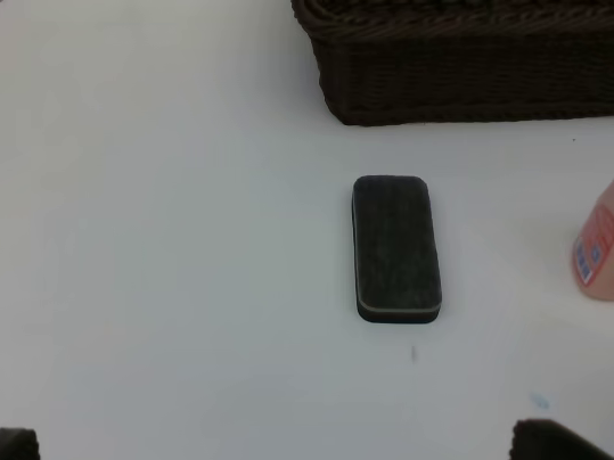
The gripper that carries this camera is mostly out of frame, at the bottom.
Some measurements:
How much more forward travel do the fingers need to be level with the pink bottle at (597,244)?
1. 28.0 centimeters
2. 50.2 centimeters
1.

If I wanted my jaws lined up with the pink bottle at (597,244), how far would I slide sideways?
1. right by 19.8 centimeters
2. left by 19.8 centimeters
1.

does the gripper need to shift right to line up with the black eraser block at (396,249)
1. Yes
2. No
1.

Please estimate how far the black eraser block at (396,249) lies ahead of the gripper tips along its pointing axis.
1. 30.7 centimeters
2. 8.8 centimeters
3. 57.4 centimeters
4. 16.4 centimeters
1.

